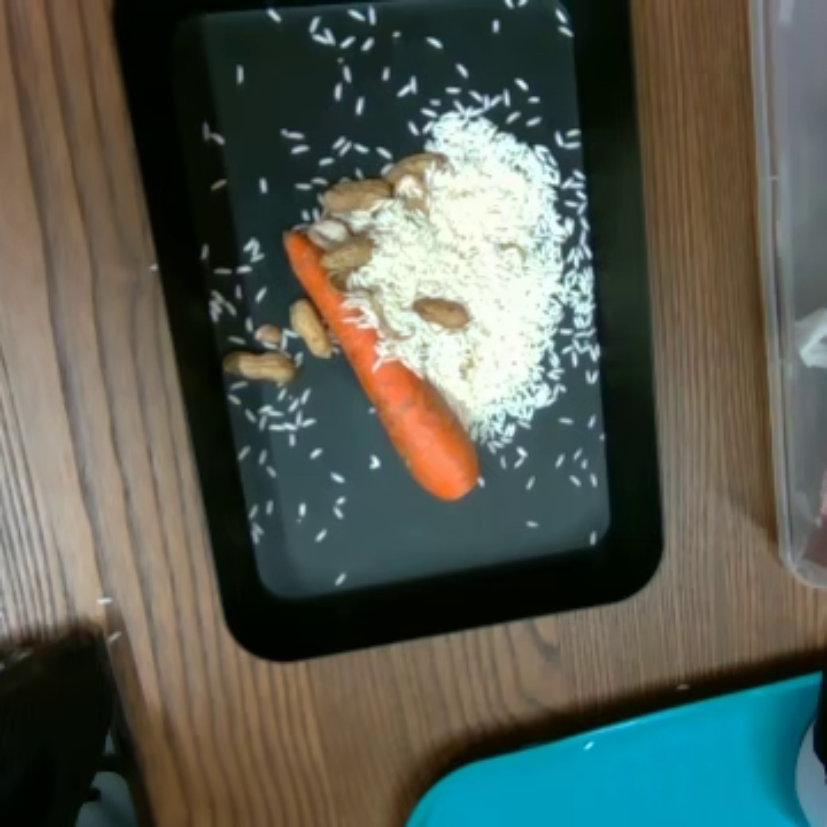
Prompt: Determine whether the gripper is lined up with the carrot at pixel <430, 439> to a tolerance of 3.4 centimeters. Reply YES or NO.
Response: NO

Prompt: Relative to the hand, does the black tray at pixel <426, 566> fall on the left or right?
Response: left

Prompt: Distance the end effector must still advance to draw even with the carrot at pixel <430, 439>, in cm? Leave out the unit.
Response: 20.4

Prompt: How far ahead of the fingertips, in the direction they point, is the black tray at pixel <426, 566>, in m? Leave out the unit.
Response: 0.209

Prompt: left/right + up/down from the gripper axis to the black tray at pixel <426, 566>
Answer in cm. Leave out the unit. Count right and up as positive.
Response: (-1.9, -14.2)

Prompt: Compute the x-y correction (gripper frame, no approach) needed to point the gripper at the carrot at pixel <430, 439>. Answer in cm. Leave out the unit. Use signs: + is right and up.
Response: (-1.5, -7.4)

